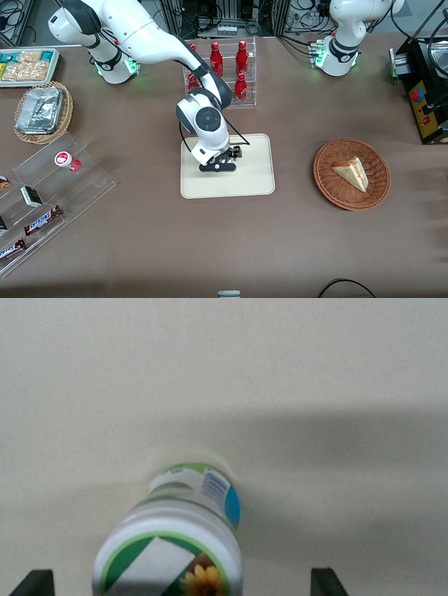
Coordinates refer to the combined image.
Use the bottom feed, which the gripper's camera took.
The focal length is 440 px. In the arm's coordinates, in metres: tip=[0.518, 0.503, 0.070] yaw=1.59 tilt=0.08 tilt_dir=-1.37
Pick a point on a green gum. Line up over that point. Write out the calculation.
Green gum: pixel (171, 576)
Where the gripper would land: (185, 572)
Error right in the image ~ -0.004 m
Error up in the image ~ 0.000 m
Image right, in the arm's axes = (cos(yaw), sin(yaw)) = (cos(1.59), sin(1.59)) = (-0.019, 1.000)
Image up, in the arm's axes = (-sin(yaw), cos(yaw)) = (-1.000, -0.019)
Move = error right * image right + error up * image up = -0.004 * (-0.019, 1.000) + 0.000 * (-1.000, -0.019) = (0.000, -0.004) m
Goal = tip + move = (0.518, 0.503) + (0.000, -0.004) = (0.518, 0.499) m
Length of the move = sqrt(0.000**2 + (-0.004)**2) = 0.004 m
Lined up to begin with (within 0.02 m)? 0.004 < 0.02, so yes
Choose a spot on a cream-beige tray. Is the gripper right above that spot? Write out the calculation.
Cream-beige tray: pixel (389, 320)
Where the gripper would land: (185, 572)
Error right in the image ~ 0.093 m
Error up in the image ~ 0.091 m
Image right, in the arm's axes = (cos(yaw), sin(yaw)) = (cos(1.59), sin(1.59)) = (-0.019, 1.000)
Image up, in the arm's axes = (-sin(yaw), cos(yaw)) = (-1.000, -0.019)
Move = error right * image right + error up * image up = 0.093 * (-0.019, 1.000) + 0.091 * (-1.000, -0.019) = (-0.093, 0.091) m
Goal = tip + move = (0.518, 0.503) + (-0.093, 0.091) = (0.425, 0.594) m
Length of the move = sqrt((-0.093)**2 + 0.091**2) = 0.130 m
Lined up (within 0.02 m)? 0.130 >= 0.02, so no
